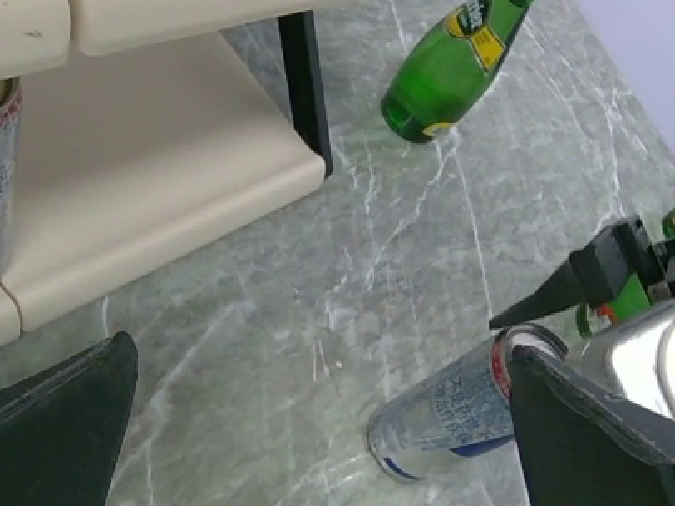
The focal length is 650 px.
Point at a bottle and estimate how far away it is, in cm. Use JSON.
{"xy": [454, 62], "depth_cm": 50.1}
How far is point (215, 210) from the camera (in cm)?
40.7
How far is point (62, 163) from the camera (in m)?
0.37
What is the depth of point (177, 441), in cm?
35.6
